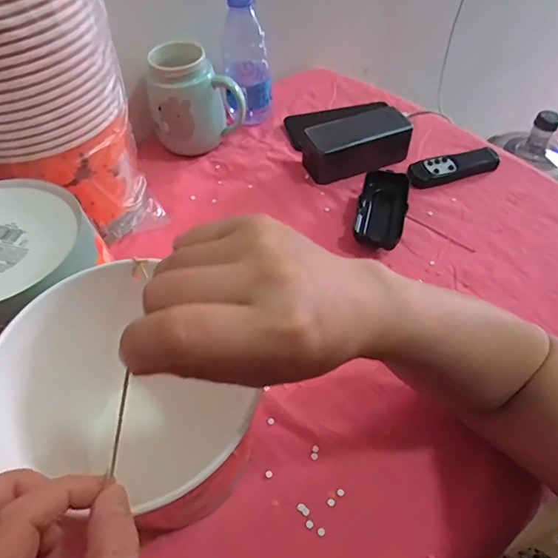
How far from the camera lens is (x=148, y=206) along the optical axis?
541 mm

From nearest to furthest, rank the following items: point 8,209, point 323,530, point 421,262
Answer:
point 323,530
point 8,209
point 421,262

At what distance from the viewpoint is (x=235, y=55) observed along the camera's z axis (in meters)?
0.610

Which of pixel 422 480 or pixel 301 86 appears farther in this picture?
pixel 301 86

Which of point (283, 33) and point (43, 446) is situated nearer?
point (43, 446)

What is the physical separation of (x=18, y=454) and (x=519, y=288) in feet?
1.502

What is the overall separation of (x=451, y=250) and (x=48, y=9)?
16.63 inches

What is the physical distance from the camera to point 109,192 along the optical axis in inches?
18.74

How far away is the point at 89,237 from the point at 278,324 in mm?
257

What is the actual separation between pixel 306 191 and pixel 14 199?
31.4 centimetres

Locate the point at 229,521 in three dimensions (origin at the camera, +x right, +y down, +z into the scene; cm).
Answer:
(-3.6, 17.8, 33.1)

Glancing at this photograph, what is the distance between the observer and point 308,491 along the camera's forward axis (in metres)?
0.349

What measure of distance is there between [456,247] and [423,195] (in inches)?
3.51

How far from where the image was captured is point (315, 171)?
577mm

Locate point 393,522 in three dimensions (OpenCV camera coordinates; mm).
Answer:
(85, 181, 334)

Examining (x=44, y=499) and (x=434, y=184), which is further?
(x=434, y=184)

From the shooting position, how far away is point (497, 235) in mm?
521

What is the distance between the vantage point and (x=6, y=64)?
1.132 ft

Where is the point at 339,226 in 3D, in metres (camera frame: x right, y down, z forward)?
(0.069, -0.060, 0.527)

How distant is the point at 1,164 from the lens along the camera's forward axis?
398 millimetres

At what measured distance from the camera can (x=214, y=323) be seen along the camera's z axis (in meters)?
0.153

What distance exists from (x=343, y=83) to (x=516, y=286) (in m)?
0.430

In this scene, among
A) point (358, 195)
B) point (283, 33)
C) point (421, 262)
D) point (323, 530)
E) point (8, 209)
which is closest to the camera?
point (323, 530)
